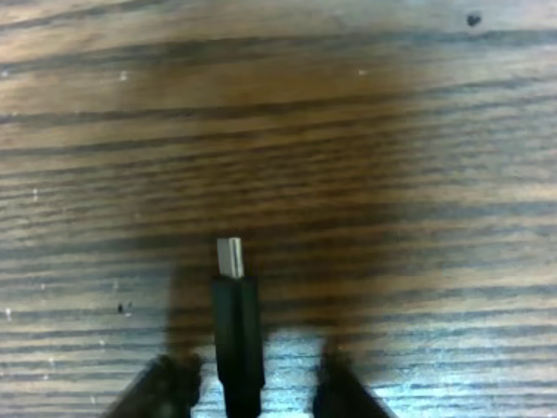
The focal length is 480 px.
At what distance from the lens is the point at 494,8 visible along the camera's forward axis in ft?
0.261

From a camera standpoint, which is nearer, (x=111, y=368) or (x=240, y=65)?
(x=240, y=65)

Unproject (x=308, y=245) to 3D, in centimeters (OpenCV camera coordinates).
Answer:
(0.6, 0.7, 9.2)

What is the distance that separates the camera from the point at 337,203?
0.090 metres

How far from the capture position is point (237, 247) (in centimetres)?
9.2

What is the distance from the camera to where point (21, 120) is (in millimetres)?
88

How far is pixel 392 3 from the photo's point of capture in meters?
0.080

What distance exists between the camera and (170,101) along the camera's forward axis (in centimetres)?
8.6

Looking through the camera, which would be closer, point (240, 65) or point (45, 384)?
point (240, 65)

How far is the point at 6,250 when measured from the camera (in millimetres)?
96

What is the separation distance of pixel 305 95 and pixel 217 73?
0.052 ft

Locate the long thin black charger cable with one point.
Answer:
(234, 333)

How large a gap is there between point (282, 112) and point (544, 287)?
6.0 centimetres

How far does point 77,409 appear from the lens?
0.351 ft

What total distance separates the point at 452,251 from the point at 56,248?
3.07 inches

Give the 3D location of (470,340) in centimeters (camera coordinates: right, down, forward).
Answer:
(3.8, 2.6, 9.7)
